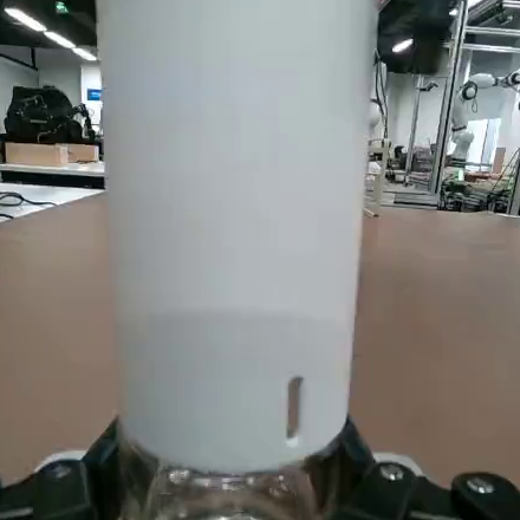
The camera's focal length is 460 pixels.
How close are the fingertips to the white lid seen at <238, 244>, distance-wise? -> 0.091m
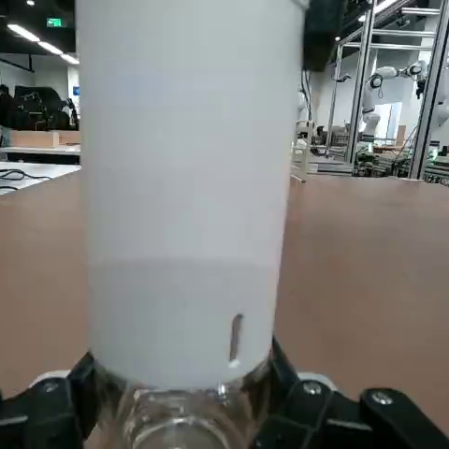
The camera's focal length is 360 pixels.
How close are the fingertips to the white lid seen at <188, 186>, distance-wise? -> 0.090m
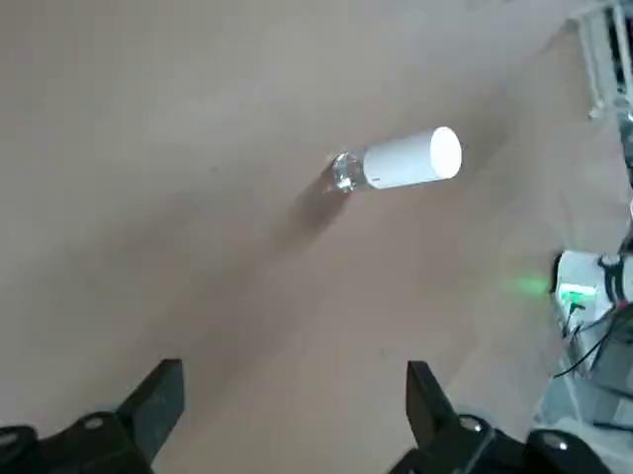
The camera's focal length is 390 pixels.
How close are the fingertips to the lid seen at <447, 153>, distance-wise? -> 0.361m
